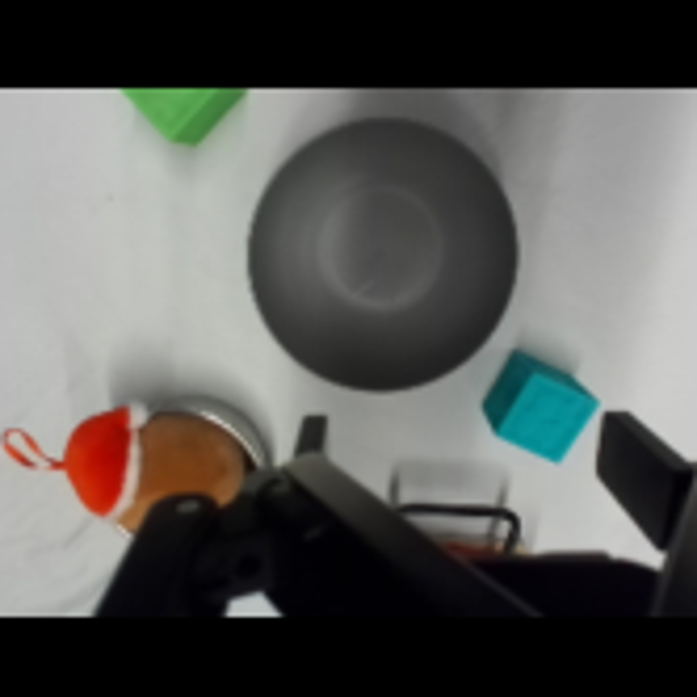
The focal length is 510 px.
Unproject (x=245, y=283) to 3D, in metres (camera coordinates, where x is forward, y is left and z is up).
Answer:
(0.396, 0.079, 0.050)

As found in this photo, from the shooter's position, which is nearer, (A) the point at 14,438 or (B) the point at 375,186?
(B) the point at 375,186

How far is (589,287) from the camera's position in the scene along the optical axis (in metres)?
0.39

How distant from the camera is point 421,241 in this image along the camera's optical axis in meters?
0.38

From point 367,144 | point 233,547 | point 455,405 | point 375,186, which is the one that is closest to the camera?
point 233,547

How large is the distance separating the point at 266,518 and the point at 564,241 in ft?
1.15

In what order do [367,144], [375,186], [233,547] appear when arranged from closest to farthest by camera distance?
[233,547]
[367,144]
[375,186]

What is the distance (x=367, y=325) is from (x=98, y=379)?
8.85 inches

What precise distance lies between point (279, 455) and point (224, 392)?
71 millimetres

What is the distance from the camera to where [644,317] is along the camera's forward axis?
0.39 m

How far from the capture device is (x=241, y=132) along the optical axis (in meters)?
0.37

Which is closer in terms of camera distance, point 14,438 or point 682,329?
point 682,329

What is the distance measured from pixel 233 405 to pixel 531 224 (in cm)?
27.5

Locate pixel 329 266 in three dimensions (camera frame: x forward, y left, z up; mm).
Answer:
(387, 14, 62)

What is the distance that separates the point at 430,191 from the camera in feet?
1.20

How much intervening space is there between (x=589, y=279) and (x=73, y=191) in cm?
39.2

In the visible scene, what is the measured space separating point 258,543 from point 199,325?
1.072ft

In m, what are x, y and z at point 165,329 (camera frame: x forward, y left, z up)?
(0.408, 0.145, 0.015)

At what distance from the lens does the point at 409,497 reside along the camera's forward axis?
441mm

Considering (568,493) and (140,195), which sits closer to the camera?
(140,195)

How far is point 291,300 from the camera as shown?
0.37m

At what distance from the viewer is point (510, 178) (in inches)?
14.56

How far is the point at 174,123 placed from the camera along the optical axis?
320mm
